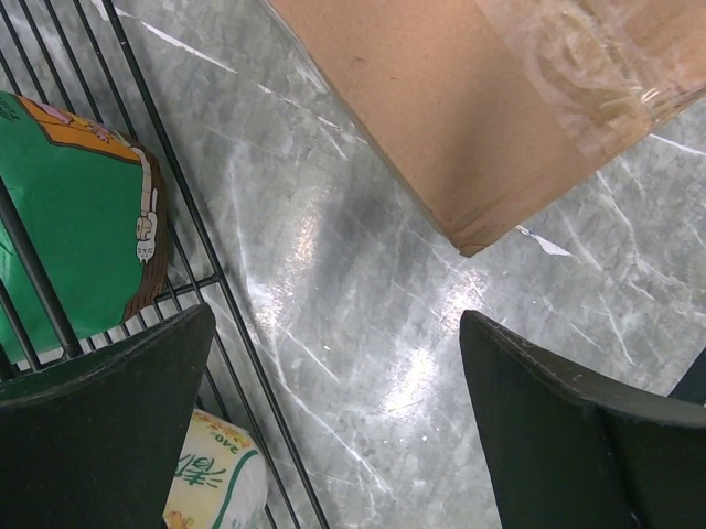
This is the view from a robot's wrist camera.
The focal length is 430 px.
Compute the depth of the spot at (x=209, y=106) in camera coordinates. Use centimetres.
Roughly 25.9 centimetres.
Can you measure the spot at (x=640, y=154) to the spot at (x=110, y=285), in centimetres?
~29.6 centimetres
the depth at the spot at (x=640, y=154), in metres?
0.246 metres, roughly.
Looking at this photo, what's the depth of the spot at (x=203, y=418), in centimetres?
The depth is 26.8 centimetres.
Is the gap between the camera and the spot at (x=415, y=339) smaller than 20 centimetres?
nope
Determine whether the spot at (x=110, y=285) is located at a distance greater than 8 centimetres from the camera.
yep
